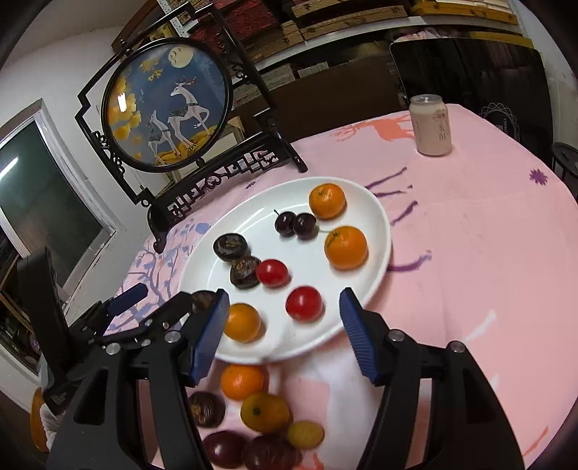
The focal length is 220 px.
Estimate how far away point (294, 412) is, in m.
0.134
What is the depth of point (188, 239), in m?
0.424
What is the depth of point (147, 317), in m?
0.128
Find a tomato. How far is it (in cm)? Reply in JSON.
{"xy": [304, 303], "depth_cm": 17.2}
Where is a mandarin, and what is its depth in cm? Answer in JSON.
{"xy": [264, 412], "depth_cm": 11.5}
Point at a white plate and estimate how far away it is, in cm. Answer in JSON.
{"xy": [376, 231], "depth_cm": 20.6}
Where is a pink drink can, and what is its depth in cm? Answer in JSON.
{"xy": [431, 125], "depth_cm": 24.2}
